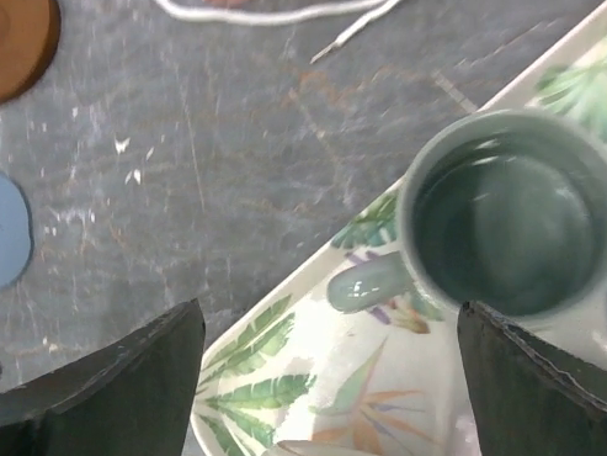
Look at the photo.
What distance separates the spot at (404, 144) from the spot at (182, 32), in m? Just the number.
=> 0.169
How far off is the spot at (182, 32) from whoever took this picture, in m? Just the number.
=> 0.365
Give the depth of the spot at (435, 104) relative to the camera. (Unit: m) Just the number.
=> 0.312
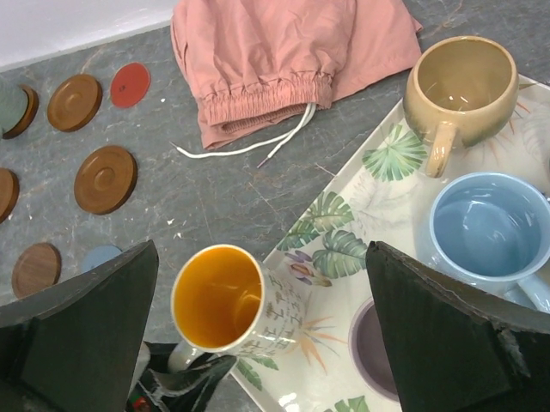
What distance separates the spot at (143, 191) from the spot at (180, 287), in m? Just the number.
=> 0.252
How far off is the spot at (180, 287) from whoever took this picture, in m? Just the number.
=> 0.322
Give the depth of the spot at (143, 191) relative to the camera. (Unit: m) Just the number.
=> 0.531
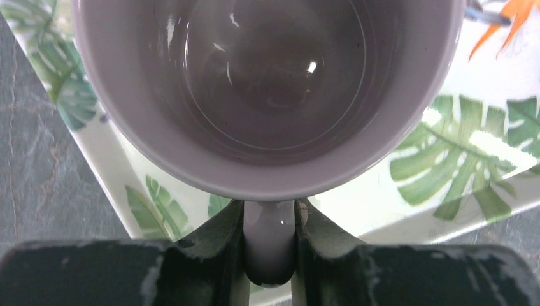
What distance separates the spot at (123, 158) from the spot at (258, 115), in m? Just the number.
=> 0.085
How far off is the spot at (258, 115) from whoever took this picture, in m? Just the number.
=> 0.139
Give the depth of the spot at (123, 158) relative to the camera. (Unit: m) Just the number.
=> 0.159
